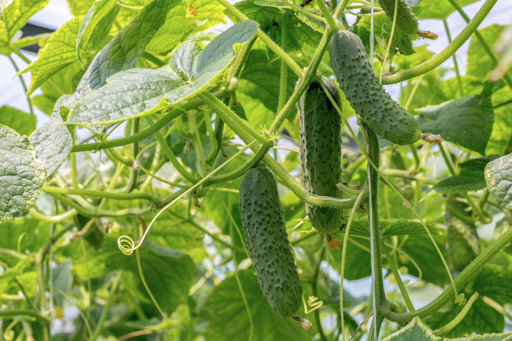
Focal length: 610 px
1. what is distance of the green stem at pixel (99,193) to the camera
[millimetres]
In this image, the depth of the green stem at pixel (99,193) is roughly 558 mm.
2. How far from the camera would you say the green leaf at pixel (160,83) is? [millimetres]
From the viewpoint of this photo, the green leaf at pixel (160,83) is 398 mm away.
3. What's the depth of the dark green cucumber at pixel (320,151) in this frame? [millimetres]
The range from the camera to the dark green cucumber at pixel (320,151) is 440 mm.
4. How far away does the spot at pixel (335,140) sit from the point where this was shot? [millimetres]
Along the camera's viewing axis, the spot at pixel (335,140) is 445 mm out.
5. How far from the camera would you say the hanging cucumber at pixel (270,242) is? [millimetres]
The hanging cucumber at pixel (270,242) sits 419 mm from the camera.
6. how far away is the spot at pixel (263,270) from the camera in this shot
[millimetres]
The estimated depth of the spot at pixel (263,270) from the camera is 417 mm.
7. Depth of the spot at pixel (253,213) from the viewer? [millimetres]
Measured from the camera, the spot at pixel (253,213) is 429 mm away.
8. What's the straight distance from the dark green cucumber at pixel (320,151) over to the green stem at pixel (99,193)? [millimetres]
Measured point to point, the dark green cucumber at pixel (320,151) and the green stem at pixel (99,193) are 227 mm apart.
